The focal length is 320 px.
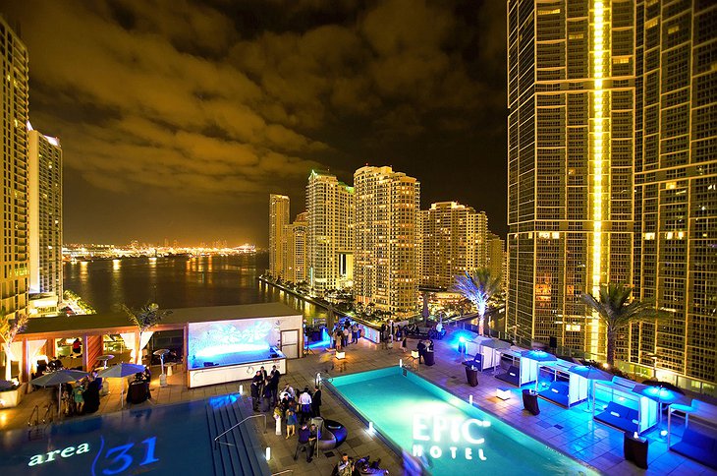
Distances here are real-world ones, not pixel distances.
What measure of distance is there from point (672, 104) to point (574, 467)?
146ft

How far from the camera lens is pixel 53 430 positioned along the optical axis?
32.3 feet

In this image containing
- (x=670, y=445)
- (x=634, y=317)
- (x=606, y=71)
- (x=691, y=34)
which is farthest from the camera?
(x=606, y=71)

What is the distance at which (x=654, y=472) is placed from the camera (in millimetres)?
7828

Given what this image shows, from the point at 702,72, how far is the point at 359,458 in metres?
48.3

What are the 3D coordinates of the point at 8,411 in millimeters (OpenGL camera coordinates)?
(-11942, -5912, -10773)

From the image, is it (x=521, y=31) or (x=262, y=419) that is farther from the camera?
(x=521, y=31)

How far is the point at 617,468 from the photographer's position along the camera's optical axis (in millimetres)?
7953

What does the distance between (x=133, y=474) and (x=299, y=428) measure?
4.23 meters

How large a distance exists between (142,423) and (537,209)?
52.2 meters

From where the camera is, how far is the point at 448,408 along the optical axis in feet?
39.9

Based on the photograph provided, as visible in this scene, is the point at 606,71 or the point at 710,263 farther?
the point at 606,71

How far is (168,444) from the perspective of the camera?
939 centimetres

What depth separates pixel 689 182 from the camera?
107 feet

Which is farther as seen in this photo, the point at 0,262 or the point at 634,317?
the point at 0,262

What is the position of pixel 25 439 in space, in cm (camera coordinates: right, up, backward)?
(-990, -596, -938)

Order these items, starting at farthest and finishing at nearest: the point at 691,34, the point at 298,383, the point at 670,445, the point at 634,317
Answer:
the point at 691,34, the point at 634,317, the point at 298,383, the point at 670,445

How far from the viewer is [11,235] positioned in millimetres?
34062

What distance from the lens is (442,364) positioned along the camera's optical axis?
15.7m

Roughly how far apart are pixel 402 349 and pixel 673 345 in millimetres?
39032

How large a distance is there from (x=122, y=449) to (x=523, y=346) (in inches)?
674

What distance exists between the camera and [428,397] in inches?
516

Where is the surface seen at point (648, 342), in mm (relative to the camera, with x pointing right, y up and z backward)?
(36177, -13038, -39375)
